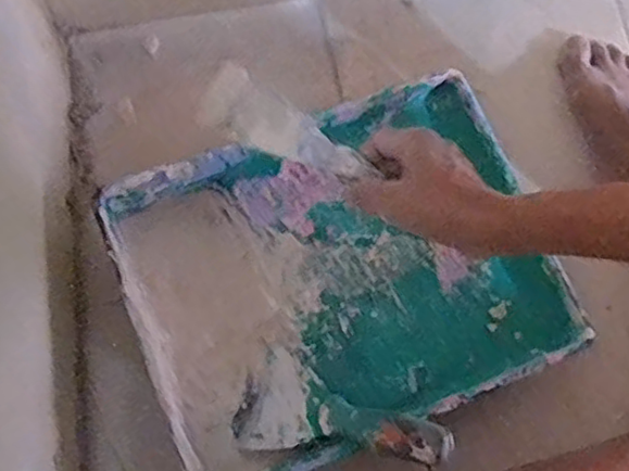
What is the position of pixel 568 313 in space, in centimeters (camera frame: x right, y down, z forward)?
(21.9, 6.7, 59.5)

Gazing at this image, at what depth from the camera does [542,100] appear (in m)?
0.674

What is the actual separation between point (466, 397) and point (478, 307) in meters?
0.089

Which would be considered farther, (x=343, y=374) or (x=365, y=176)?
(x=343, y=374)

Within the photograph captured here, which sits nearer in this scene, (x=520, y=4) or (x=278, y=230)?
(x=278, y=230)

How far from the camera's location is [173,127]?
2.207 ft

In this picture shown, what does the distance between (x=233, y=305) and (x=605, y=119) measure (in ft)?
1.249

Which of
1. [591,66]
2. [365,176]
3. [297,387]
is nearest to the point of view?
[365,176]

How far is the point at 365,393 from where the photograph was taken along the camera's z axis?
0.584 m

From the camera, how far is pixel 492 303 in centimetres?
60.7

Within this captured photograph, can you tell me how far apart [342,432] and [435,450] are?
79 mm

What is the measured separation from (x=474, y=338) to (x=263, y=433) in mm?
199

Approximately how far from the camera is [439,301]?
60.9 centimetres

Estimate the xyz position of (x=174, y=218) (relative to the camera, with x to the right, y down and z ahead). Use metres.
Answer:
(-0.127, -0.015, 0.621)

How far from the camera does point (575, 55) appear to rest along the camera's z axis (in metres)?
0.671

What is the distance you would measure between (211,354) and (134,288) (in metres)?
0.095

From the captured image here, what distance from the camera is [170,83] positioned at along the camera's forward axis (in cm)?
67.7

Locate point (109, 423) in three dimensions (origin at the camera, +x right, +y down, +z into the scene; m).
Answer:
(-0.178, 0.163, 0.593)

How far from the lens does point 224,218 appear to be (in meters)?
0.623

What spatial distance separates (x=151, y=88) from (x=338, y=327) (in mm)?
300

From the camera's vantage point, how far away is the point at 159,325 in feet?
1.818

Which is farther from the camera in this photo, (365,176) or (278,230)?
(278,230)

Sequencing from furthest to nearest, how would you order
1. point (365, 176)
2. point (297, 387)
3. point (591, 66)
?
point (591, 66), point (297, 387), point (365, 176)
